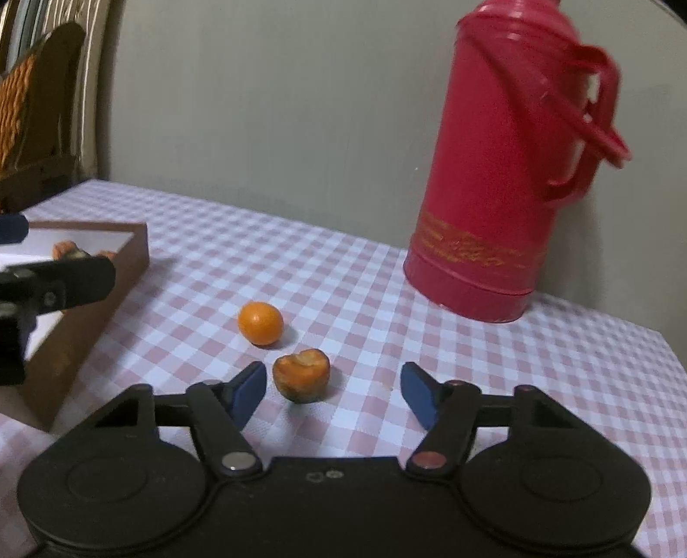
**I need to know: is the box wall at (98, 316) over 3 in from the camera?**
Yes

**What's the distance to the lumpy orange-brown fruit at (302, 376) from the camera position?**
18.1 cm

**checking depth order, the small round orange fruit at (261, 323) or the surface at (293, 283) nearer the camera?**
The small round orange fruit at (261, 323)

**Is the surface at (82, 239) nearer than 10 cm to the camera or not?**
No

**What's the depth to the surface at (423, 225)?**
32.9 cm

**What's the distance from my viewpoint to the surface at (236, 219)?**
42.8 cm

